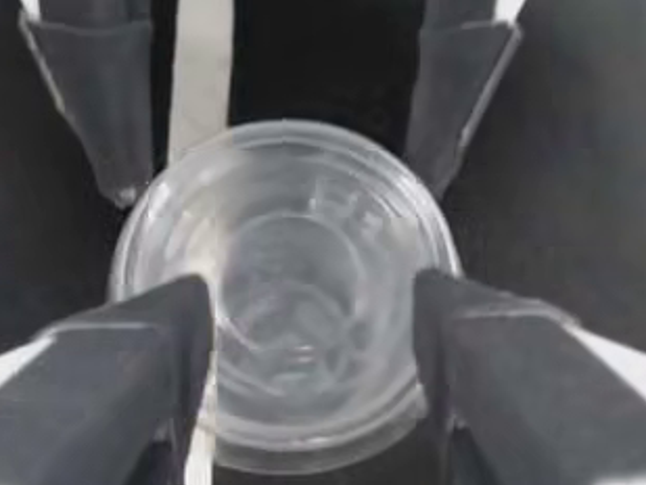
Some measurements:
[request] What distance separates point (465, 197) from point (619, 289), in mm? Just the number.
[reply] 27
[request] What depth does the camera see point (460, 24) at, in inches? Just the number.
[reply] 6.5
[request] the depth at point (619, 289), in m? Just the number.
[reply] 0.203
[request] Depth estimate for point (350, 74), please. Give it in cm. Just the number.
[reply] 21.4
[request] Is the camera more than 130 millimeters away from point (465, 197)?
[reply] Yes.
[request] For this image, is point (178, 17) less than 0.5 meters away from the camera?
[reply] Yes.
